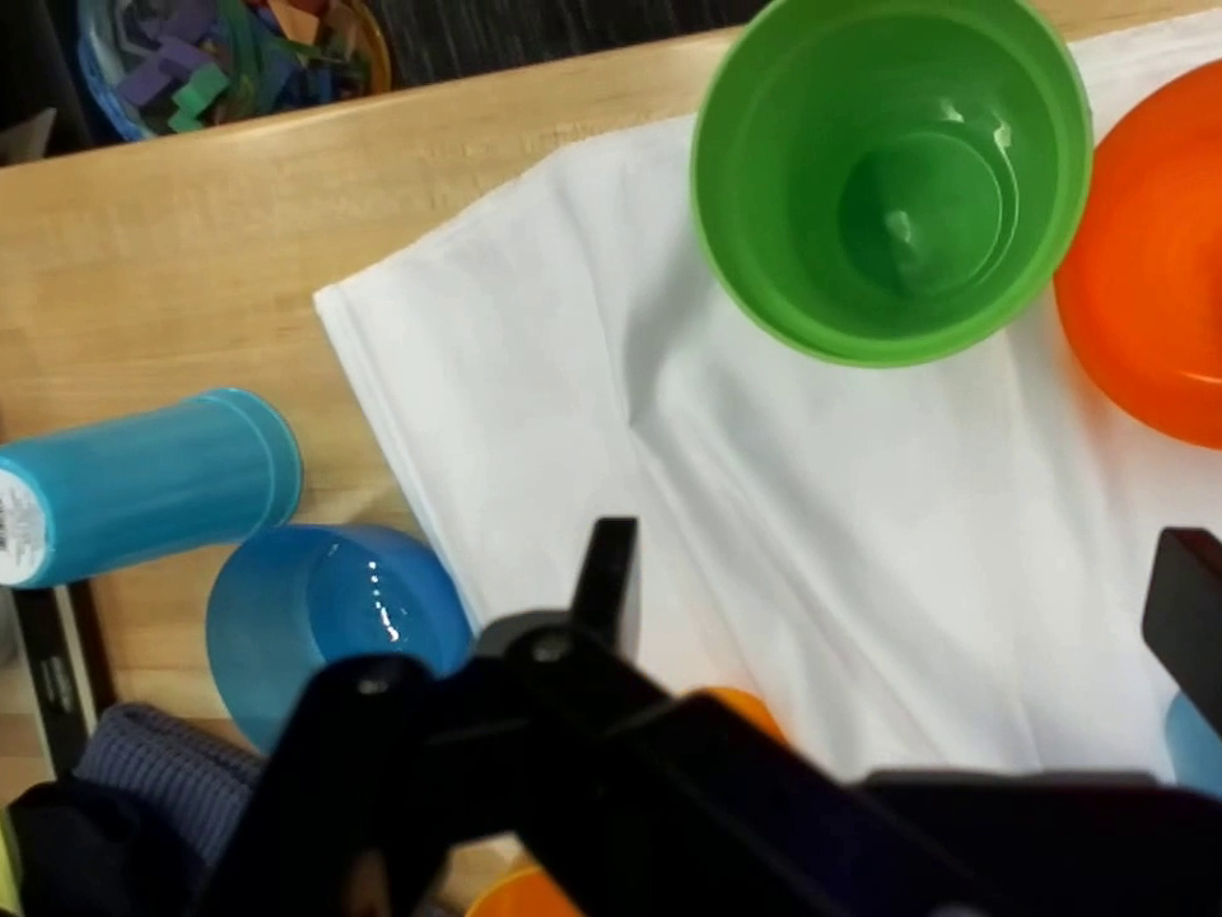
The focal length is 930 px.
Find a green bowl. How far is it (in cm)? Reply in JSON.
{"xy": [895, 144], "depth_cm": 34.2}
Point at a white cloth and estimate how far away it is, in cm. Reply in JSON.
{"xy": [906, 517], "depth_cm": 36.6}
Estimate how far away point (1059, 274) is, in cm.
31.6
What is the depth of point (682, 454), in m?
0.38
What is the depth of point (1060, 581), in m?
0.35
